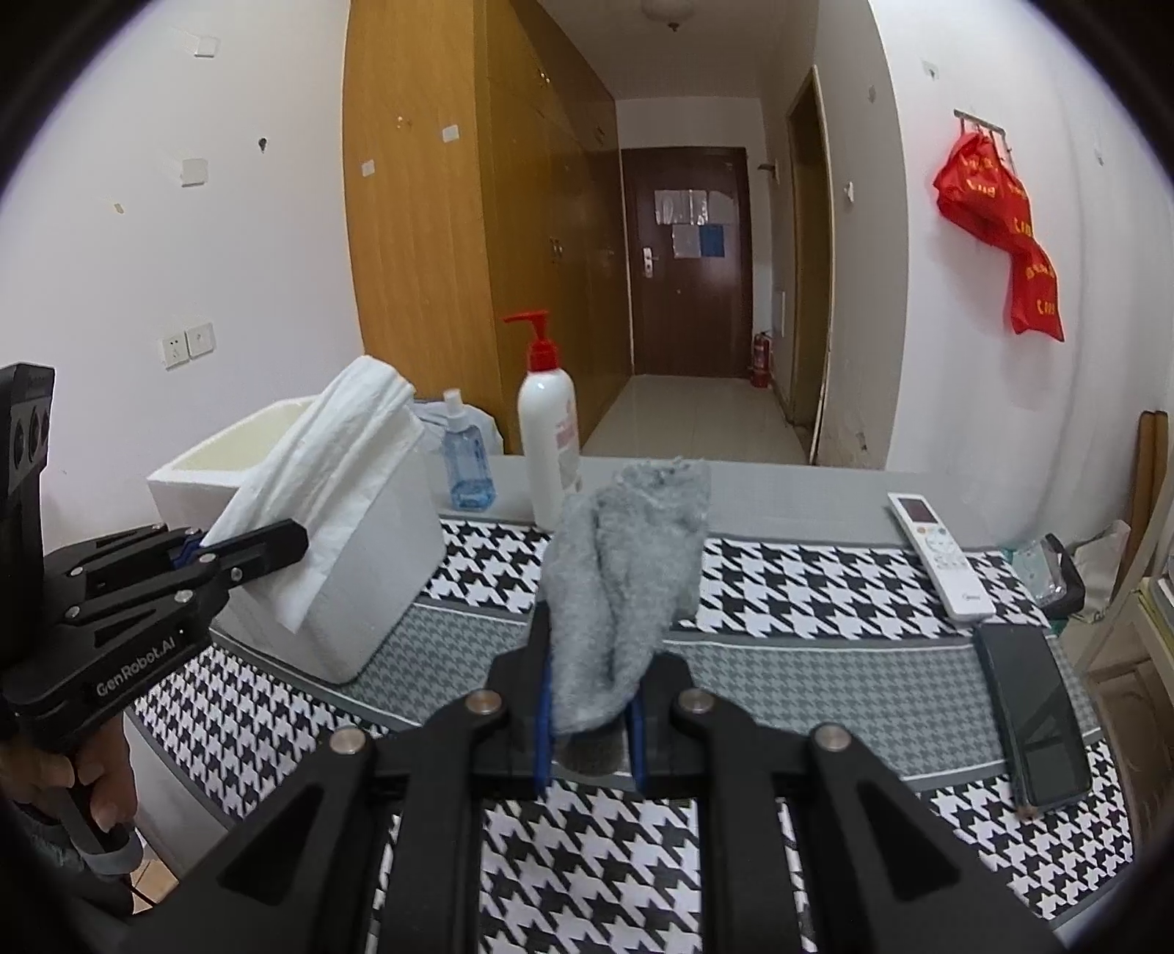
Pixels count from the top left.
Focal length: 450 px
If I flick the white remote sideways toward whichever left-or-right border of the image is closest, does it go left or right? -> right
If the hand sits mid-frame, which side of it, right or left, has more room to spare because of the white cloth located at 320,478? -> right
